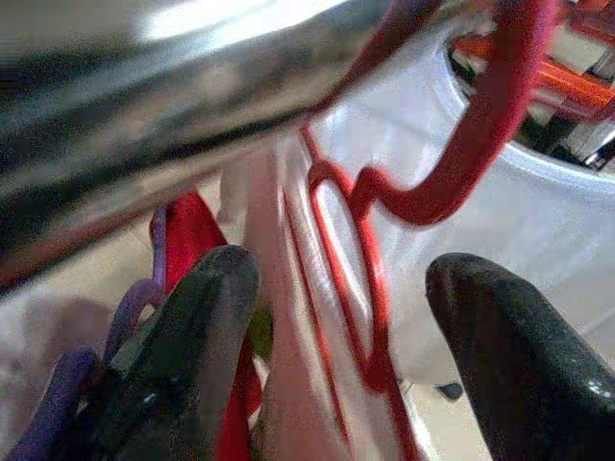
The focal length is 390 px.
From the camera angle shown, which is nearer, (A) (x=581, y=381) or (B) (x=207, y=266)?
(A) (x=581, y=381)

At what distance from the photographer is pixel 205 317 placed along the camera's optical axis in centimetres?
7.0

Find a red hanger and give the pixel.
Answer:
(480, 143)

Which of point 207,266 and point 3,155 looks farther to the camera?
point 207,266

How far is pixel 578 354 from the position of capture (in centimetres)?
6.1

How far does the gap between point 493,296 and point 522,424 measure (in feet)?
0.072

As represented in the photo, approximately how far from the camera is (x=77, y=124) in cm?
6.5

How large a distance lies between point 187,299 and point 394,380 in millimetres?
75

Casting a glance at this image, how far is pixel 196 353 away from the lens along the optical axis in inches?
2.50

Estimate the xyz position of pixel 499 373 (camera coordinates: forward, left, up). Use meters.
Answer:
(0.071, -0.034, -0.026)

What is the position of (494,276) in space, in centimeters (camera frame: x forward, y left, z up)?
(8.0, -3.8, -0.9)

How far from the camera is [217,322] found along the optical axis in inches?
2.85

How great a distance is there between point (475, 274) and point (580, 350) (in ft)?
0.083

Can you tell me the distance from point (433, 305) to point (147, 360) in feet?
0.233

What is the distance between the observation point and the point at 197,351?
64mm

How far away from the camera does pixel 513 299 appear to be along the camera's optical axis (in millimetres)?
71

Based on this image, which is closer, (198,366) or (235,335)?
(198,366)

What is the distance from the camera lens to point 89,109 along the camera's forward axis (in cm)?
6.5
